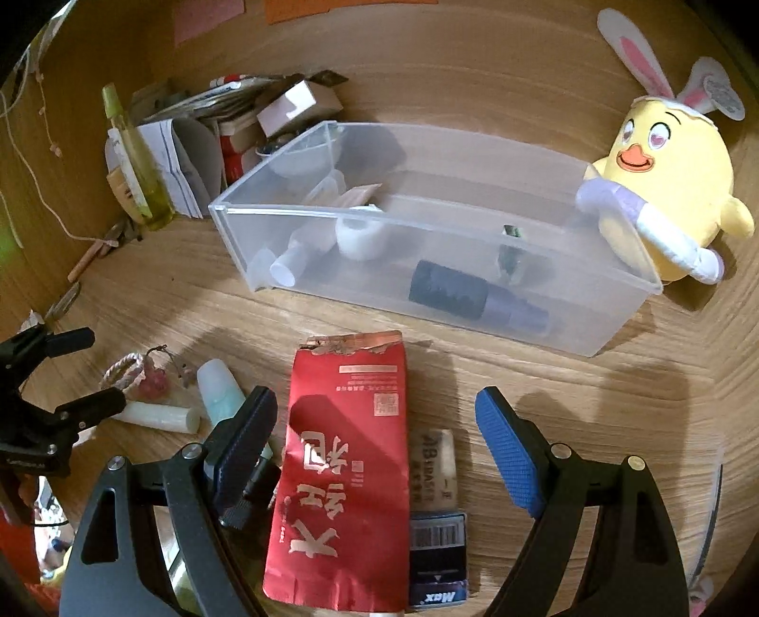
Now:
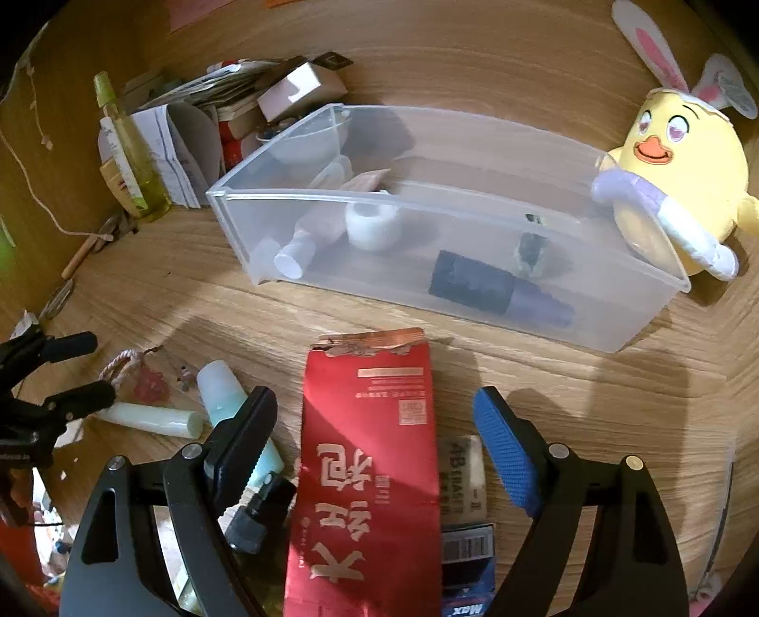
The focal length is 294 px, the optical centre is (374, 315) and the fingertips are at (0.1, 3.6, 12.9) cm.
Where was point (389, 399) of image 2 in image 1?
[365, 392]
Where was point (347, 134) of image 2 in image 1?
[341, 150]
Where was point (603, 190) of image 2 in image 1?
[585, 199]
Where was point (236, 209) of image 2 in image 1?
[235, 222]
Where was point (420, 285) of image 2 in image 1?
[402, 292]
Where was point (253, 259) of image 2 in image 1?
[250, 268]
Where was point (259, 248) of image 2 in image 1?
[257, 257]
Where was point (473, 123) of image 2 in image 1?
[461, 138]
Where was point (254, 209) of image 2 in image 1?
[252, 222]
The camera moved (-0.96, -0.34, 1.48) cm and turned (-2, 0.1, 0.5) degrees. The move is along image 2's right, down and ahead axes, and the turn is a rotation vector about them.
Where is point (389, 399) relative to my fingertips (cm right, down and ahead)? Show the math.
Match in image 1: (365, 392)
Lens distortion: small
Without the rotation = (365, 392) rotated by (2, -0.1, -0.5) degrees = (365, 381)
Shift in x = 365 - 389 = -24 px
Pixels from centre = 365 - 374 = -9 px
Depth = (focal length × move right - pixels from centre × move ahead) / shift = (294 × (-0.96) - (-9) × 1.48) / (-24) = (-282.24 - (-13.32)) / (-24) = -268.92 / (-24) = 11.2 cm
Right of the camera = (x - centre x) × depth / focal length = (389 - 374) × 11.2 / 294 = 0.6 cm
Down from the camera = (y - centre y) × depth / focal length = (399 - 315) × 11.2 / 294 = 3.2 cm
Offset = (right, down, depth) - fingertips = (0.6, 3.2, 11.2) - (0.1, 3.6, 12.9) = (0.5, -0.4, -1.7) cm
Between the fingers? yes
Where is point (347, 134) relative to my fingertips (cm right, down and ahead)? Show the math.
Match in image 1: (341, 150)
Lens distortion: too large to triangulate
Estimated depth ≈ 23.7 cm
Right of the camera ≈ -2.4 cm
Down from the camera ≈ -16.9 cm
Offset = (right, down, depth) - fingertips = (-2.4, -16.9, 23.7) - (0.1, 3.6, 12.9) = (-2.5, -20.5, 10.8) cm
Between the fingers? no
